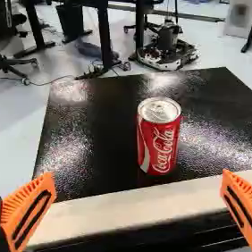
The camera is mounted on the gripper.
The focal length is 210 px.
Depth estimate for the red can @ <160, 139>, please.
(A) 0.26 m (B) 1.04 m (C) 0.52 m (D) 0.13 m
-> (A) 0.26 m
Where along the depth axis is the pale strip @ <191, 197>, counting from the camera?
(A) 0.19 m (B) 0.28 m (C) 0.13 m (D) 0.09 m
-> (B) 0.28 m
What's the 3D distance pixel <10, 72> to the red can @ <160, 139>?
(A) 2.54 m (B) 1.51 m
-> (A) 2.54 m
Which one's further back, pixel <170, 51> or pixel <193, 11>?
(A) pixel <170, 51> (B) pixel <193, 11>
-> (B) pixel <193, 11>
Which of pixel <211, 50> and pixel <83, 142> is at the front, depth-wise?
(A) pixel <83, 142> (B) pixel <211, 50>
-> (A) pixel <83, 142>
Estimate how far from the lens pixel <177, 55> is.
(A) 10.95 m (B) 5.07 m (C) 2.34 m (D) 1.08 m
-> (C) 2.34 m
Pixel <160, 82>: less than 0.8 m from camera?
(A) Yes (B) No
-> (A) Yes
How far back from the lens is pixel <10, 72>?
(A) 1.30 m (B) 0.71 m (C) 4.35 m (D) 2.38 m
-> (D) 2.38 m
